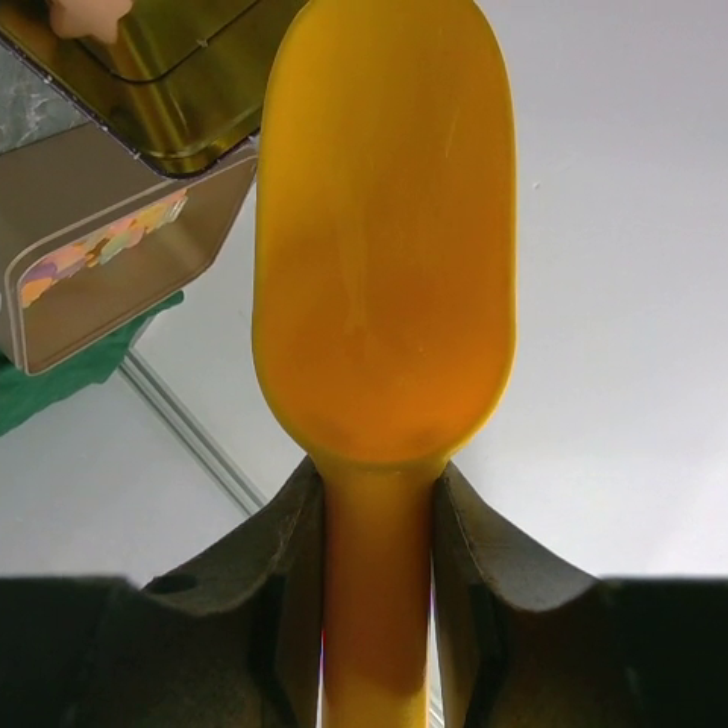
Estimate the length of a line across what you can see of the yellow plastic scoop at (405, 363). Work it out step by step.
Physical size ~ 5.0 cm
Edge pixels: (256, 362), (509, 365)
Size in pixels = sqrt((509 - 256)**2 + (365 - 362)**2) = 253 px
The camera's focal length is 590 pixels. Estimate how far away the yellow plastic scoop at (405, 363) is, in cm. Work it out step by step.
Distance from the camera = focal length * physical size / size in pixels = 590 * 5.0 / 253 = 11.7 cm
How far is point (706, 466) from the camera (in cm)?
57.3
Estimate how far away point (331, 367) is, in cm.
11.6
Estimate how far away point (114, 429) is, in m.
0.79
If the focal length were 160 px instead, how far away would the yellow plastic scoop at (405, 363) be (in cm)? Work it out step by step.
Distance from the camera = focal length * physical size / size in pixels = 160 * 5.0 / 253 = 3.2 cm
